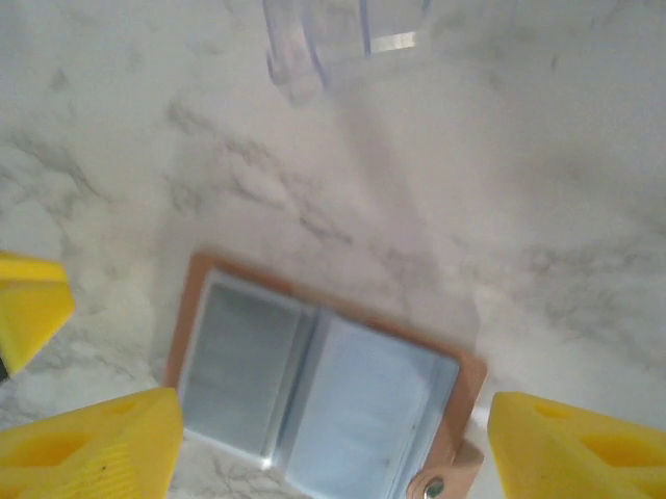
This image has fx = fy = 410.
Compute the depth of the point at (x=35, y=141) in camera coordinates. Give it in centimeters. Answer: 25.4
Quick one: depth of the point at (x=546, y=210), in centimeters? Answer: 17.5
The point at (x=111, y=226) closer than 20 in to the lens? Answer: Yes.
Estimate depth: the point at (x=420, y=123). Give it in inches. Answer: 7.3
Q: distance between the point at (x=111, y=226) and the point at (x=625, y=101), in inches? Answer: 10.5
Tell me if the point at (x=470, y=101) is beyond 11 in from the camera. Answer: No.
